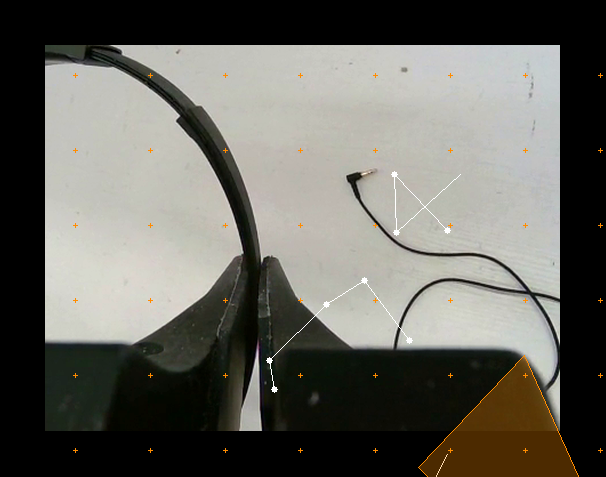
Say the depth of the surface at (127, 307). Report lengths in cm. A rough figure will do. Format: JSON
{"result_cm": 50}
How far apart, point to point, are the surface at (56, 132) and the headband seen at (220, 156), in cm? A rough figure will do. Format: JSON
{"result_cm": 59}
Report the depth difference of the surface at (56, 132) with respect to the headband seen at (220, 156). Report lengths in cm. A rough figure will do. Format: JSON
{"result_cm": 47}
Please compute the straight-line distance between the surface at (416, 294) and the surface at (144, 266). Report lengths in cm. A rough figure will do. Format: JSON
{"result_cm": 30}
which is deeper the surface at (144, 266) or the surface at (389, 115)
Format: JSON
{"result": "surface at (144, 266)"}
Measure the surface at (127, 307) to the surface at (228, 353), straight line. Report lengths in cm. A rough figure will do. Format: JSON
{"result_cm": 47}
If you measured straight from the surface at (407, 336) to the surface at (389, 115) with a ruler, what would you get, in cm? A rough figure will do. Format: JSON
{"result_cm": 20}
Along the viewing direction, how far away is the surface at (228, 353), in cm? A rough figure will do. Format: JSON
{"result_cm": 7}
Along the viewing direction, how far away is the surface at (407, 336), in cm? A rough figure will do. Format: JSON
{"result_cm": 39}
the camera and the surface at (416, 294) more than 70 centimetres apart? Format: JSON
{"result": false}
